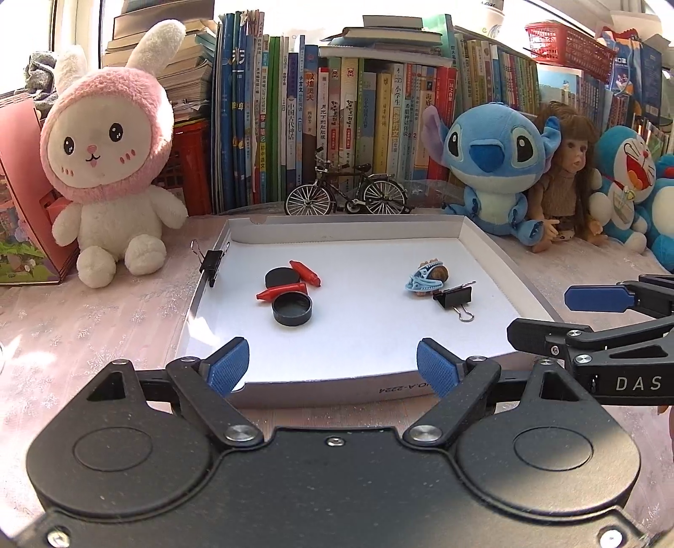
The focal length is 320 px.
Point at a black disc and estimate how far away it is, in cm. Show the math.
Location: (284, 275)
Endpoints: (265, 279), (297, 273)
Size in the image = sqrt((297 - 265)^2 + (279 - 273)^2) = 33 px
True size ≈ 3.2 cm
Distance = focal length * true size / size in the image = 320 * 3.2 / 33 = 31.0 cm
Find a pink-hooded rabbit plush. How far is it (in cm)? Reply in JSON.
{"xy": [108, 124], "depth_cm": 22.2}
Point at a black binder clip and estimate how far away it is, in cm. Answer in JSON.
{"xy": [453, 299], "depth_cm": 27.6}
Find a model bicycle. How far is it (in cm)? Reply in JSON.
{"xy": [375, 193], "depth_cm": 45.2}
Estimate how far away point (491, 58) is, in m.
0.421
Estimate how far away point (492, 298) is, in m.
0.294
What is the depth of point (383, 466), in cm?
5.0
